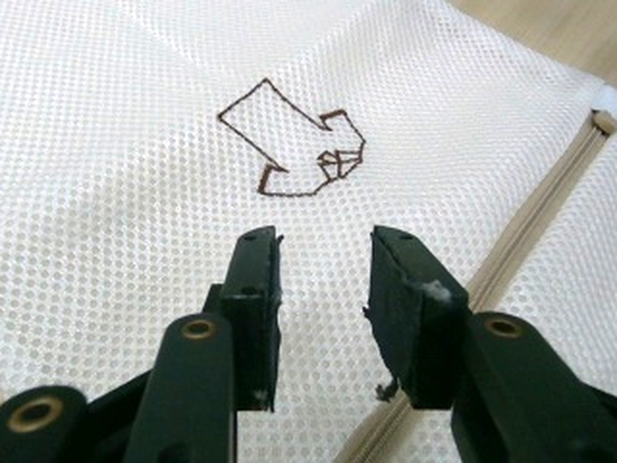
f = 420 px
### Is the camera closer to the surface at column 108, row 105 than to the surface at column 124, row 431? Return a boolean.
false

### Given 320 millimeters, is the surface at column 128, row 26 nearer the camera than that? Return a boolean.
true

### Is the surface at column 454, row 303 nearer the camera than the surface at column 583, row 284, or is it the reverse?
surface at column 454, row 303

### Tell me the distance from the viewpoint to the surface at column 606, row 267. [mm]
184

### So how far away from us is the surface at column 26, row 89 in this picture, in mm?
186

